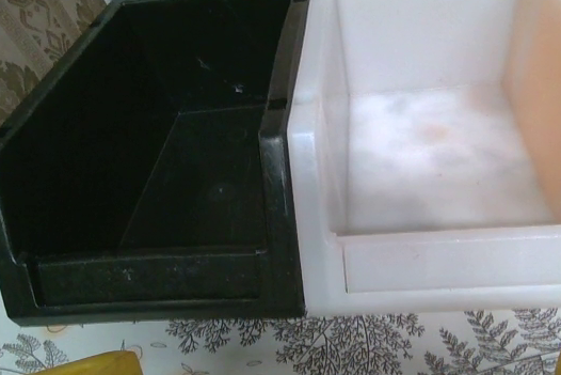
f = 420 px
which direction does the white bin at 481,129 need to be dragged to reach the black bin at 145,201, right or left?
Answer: left
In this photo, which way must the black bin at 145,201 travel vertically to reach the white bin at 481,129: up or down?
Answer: up
